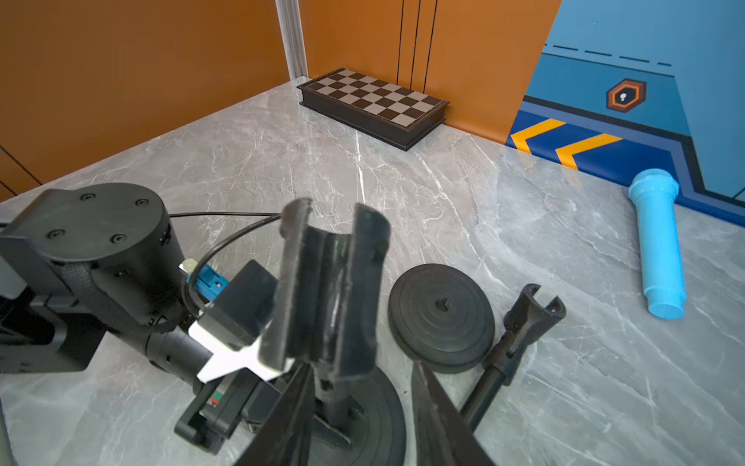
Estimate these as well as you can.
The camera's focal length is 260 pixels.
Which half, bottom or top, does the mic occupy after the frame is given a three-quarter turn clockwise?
Top.

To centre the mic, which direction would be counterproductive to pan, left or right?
Left.

